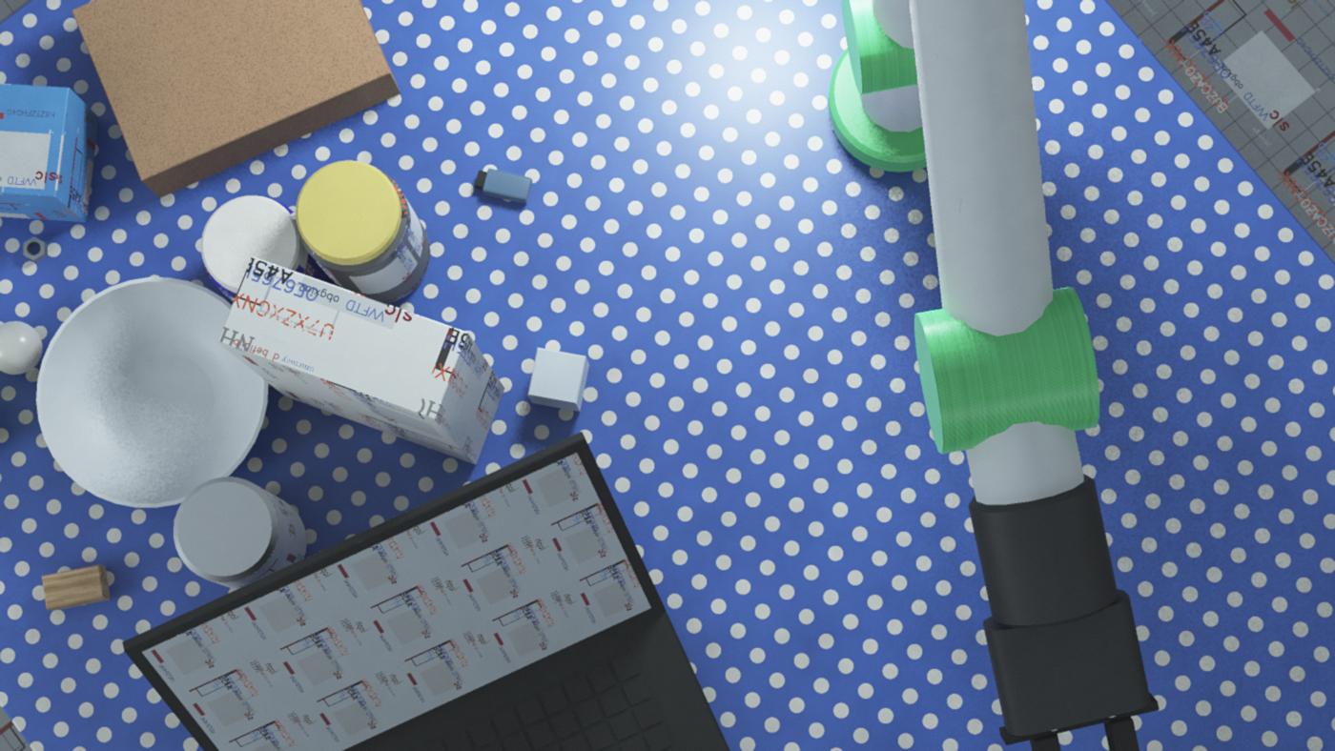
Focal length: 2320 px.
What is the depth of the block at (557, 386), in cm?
168.7
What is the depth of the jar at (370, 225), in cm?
161.8
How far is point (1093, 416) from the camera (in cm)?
128.5
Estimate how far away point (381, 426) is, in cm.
169.2
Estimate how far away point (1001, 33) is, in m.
1.25
